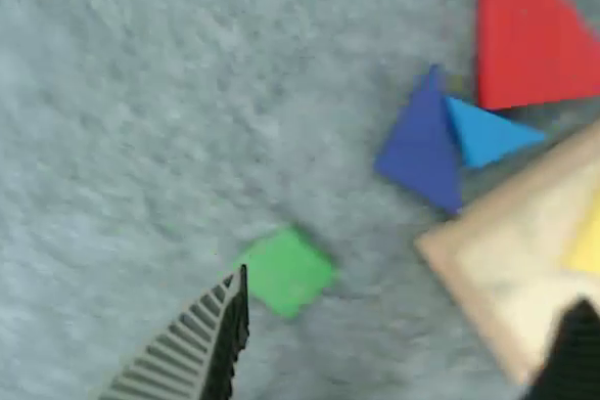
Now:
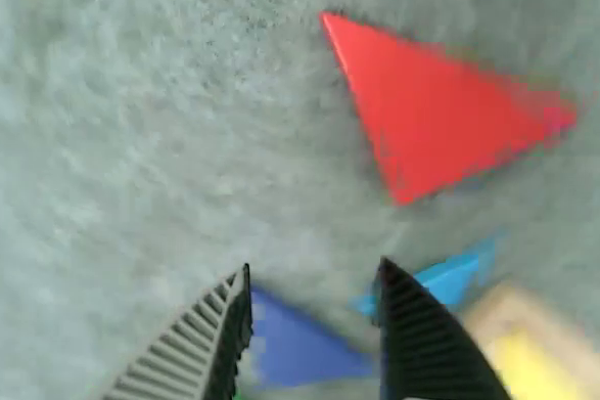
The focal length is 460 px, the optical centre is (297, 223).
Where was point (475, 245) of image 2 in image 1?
[556, 143]
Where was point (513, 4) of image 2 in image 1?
out of view
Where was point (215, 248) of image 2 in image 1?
[342, 94]
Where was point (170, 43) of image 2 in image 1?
out of view
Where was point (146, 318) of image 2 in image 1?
[265, 149]
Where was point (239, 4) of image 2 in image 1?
out of view
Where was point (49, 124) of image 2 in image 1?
out of view
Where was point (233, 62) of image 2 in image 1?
out of view
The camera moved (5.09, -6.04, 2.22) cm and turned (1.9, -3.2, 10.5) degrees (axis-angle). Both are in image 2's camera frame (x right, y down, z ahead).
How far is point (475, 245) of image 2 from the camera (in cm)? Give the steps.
Match in image 1: (556, 143)
Lens distortion: small
Without the rotation = (556, 143) rotated by (-1.9, 3.2, -10.5) degrees = (571, 107)
Parallax in y = 107 − 245 = -138 px
Pixels from centre = 107 − 223 = -116 px
Depth = (focal length × move down − pixels from centre × move ahead) / parallax = (460 × (-6.04) − (-116) × 2.22) / (-138) = (-2778.4 − (-257.52)) / (-138) = -2520.88 / (-138) = 18.3 cm
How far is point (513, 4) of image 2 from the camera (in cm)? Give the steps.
Match in image 1: out of view, so can't triangulate
Depth by eye ≈ 15.5 cm
